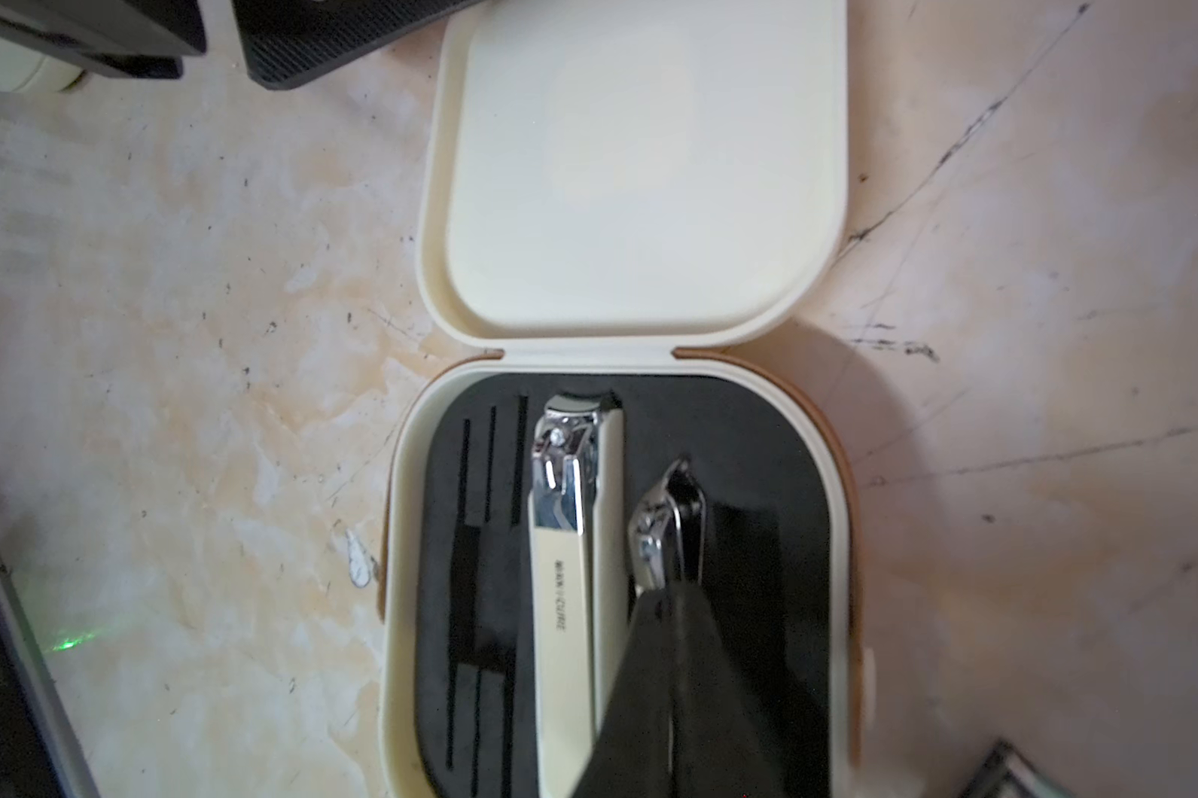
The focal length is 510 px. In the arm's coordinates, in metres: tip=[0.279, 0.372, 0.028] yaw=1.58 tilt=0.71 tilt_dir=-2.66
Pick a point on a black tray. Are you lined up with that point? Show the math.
Black tray: pixel (753, 440)
Spot straight below the gripper: (694, 605)
Offset right in the picture ~ 0.016 m
Offset up in the picture ~ 0.034 m
Picture right, in the arm's axes = (cos(yaw), sin(yaw)) = (cos(1.58), sin(1.58)) = (-0.009, 1.000)
Picture up, in the arm's axes = (-sin(yaw), cos(yaw)) = (-1.000, -0.009)
Move = offset right * picture right + offset up * picture up = 0.016 * (-0.009, 1.000) + 0.034 * (-1.000, -0.009) = (-0.034, 0.016) m
Target = tip + move = (0.279, 0.372) + (-0.034, 0.016) = (0.245, 0.388) m
Distance to move = sqrt((-0.034)**2 + 0.016**2) = 0.038 m
Lined up (within 0.02 m)? 0.038 >= 0.02, so no
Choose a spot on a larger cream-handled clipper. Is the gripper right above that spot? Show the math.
Larger cream-handled clipper: pixel (570, 548)
Spot straight below the gripper: (694, 605)
Offset right in the picture ~ -0.019 m
Offset up in the picture ~ 0.013 m
Picture right, in the arm's axes = (cos(yaw), sin(yaw)) = (cos(1.58), sin(1.58)) = (-0.009, 1.000)
Picture up, in the arm's axes = (-sin(yaw), cos(yaw)) = (-1.000, -0.009)
Move = offset right * picture right + offset up * picture up = -0.019 * (-0.009, 1.000) + 0.013 * (-1.000, -0.009) = (-0.013, -0.019) m
Target = tip + move = (0.279, 0.372) + (-0.013, -0.019) = (0.266, 0.353) m
Distance to move = sqrt((-0.013)**2 + (-0.019)**2) = 0.023 m
Lined up (within 0.02 m)? 0.023 >= 0.02, so no
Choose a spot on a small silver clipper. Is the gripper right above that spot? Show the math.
Small silver clipper: pixel (663, 525)
Spot straight below the gripper: (694, 605)
Offset right in the picture ~ -0.001 m
Offset up in the picture ~ 0.018 m
Picture right, in the arm's axes = (cos(yaw), sin(yaw)) = (cos(1.58), sin(1.58)) = (-0.009, 1.000)
Picture up, in the arm's axes = (-sin(yaw), cos(yaw)) = (-1.000, -0.009)
Move = offset right * picture right + offset up * picture up = -0.001 * (-0.009, 1.000) + 0.018 * (-1.000, -0.009) = (-0.018, -0.001) m
Target = tip + move = (0.279, 0.372) + (-0.018, -0.001) = (0.261, 0.371) m
Distance to move = sqrt((-0.018)**2 + (-0.001)**2) = 0.018 m
Lined up (within 0.02 m)? 0.018 < 0.02, so yes
